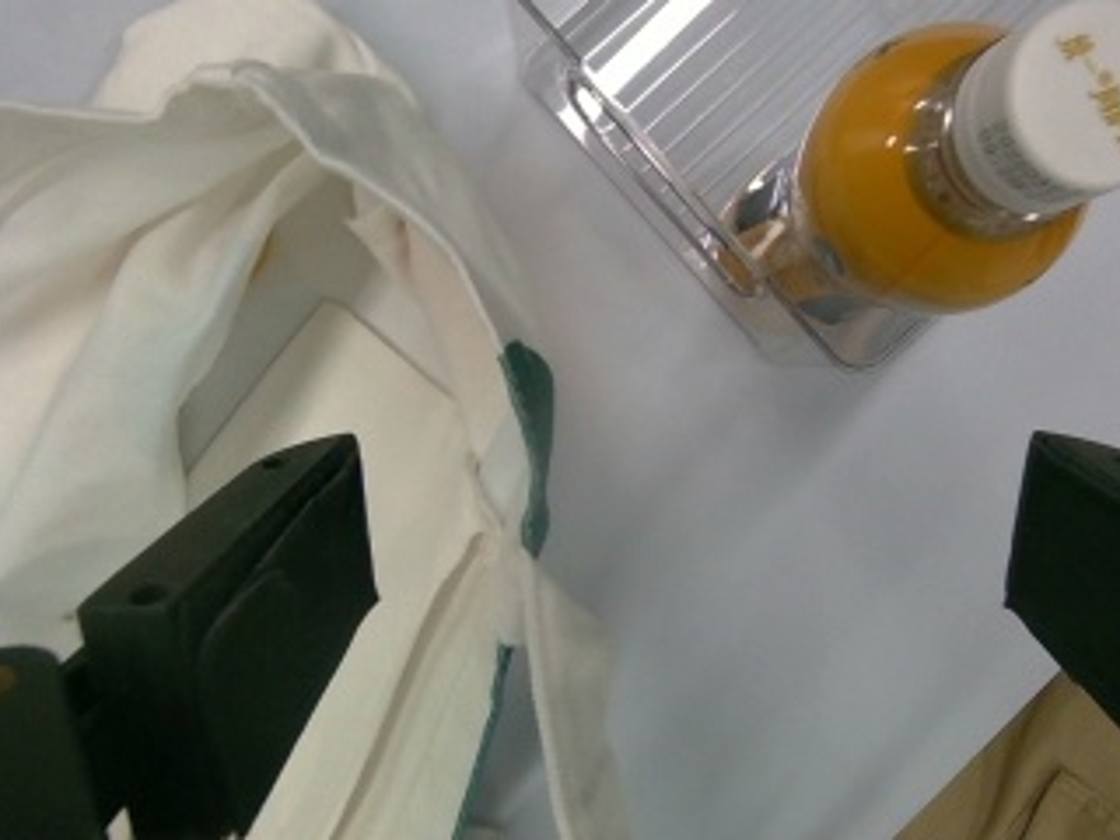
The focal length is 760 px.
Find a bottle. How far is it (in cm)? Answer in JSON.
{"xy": [985, 127], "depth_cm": 12.2}
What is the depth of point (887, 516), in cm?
29.2
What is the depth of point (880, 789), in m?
0.300
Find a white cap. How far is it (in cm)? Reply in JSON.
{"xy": [1072, 96], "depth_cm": 11.5}
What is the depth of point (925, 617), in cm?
29.6
